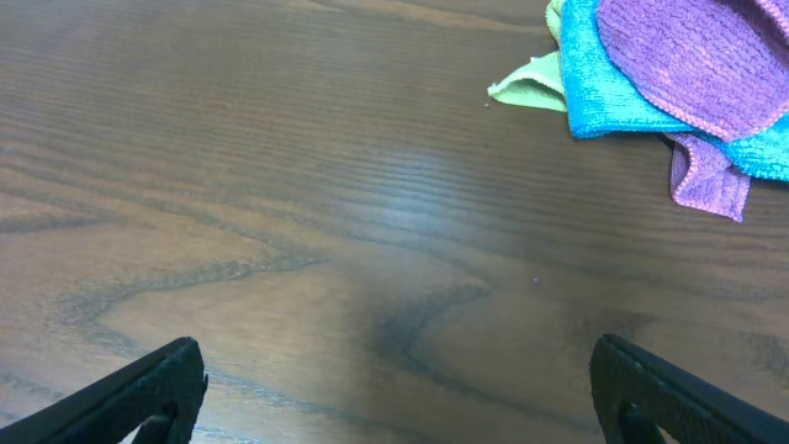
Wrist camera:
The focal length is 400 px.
Q: How far ahead of the fingertips is the purple cloth located at (710, 185), measured along the gripper's pointing direction? A rough figure will do.
A: The purple cloth located at (710, 185) is 0.13m ahead.
Q: lateral delta fingertips to the purple cloth located at (710, 185)
A rough figure will do.
A: From here, 0.17m right.
